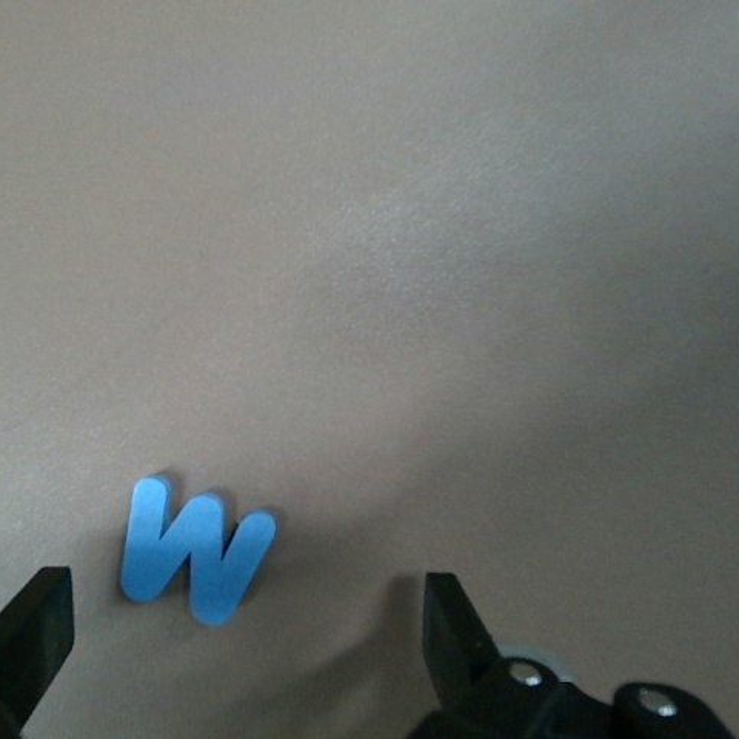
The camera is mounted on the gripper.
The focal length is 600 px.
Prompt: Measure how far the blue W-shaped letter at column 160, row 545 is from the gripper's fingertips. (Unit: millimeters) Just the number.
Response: 30

